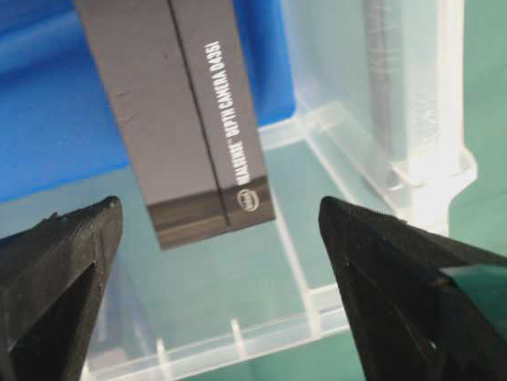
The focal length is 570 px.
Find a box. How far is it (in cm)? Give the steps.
Pixel: (175, 95)
Edges: (114, 114), (247, 77)
Apparent size = sqrt((247 - 114)^2 + (114 - 77)^2) = 138 px
Real size ≈ 5.2 cm
Distance from the camera = focal length * real size / apparent size = 570 * 5.2 / 138 = 21.5 cm
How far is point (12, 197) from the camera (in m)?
0.326
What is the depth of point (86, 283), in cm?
13.5
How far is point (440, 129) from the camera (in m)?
0.191
